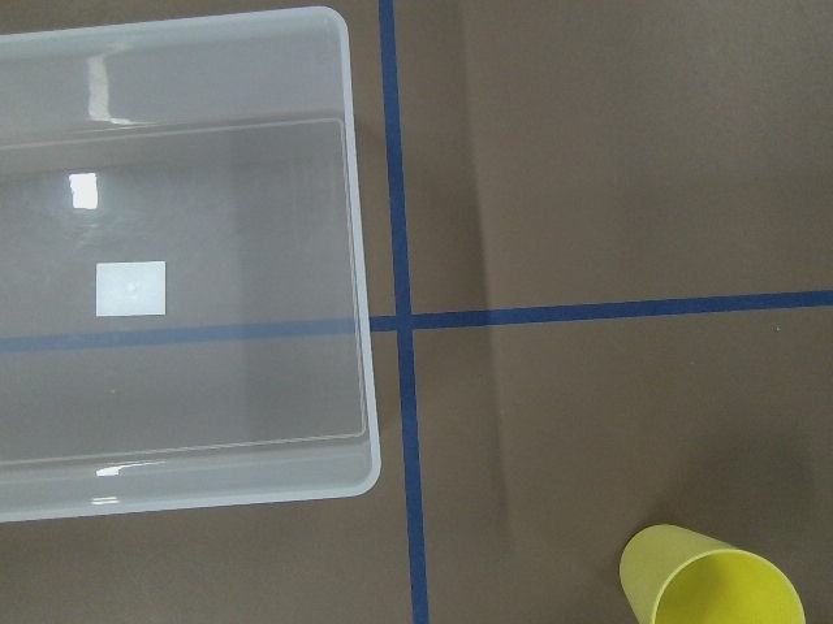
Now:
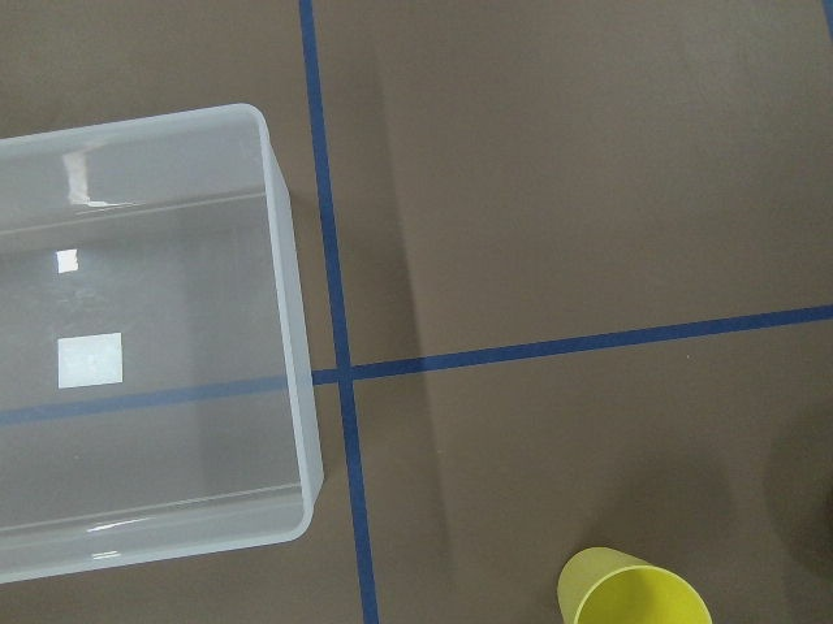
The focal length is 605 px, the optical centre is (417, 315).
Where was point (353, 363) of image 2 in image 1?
[414, 311]
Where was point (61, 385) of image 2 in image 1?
[99, 313]
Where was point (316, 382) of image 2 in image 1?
[374, 329]
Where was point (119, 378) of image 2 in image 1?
[161, 310]
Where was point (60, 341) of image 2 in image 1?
[99, 266]
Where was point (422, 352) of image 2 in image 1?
[489, 305]
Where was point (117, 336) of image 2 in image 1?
[161, 265]
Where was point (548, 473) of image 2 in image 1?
[617, 443]
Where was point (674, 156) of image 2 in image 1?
[782, 108]
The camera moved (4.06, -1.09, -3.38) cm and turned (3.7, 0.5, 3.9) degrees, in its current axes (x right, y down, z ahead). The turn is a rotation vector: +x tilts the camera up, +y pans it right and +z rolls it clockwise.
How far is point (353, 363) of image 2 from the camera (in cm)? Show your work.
Same point in image 1: (414, 311)
Lens distortion: small
Without the rotation = (414, 311) rotated by (-3.7, -0.5, -3.9) degrees = (410, 350)
Disparity in x = 410 - 353 = 57 px
Pixels from centre = 410 - 417 = -7 px
Depth = (focal length * move right - pixels from centre * move ahead) / disparity = (605 * 4.06 - (-7) * (-3.38)) / 57 = (2456.3 - 23.66) / 57 = 2432.64 / 57 = 42.7 cm
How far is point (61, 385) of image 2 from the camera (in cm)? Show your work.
Same point in image 1: (99, 313)
Lens distortion: small
Without the rotation = (99, 313) rotated by (-3.7, -0.5, -3.9) degrees = (93, 374)
Disparity in x = 93 - 61 = 32 px
Pixels from centre = 93 - 417 = -324 px
Depth = (focal length * move right - pixels from centre * move ahead) / disparity = (605 * 4.06 - (-324) * (-3.38)) / 32 = (2456.3 - 1095.12) / 32 = 1361.18 / 32 = 42.5 cm
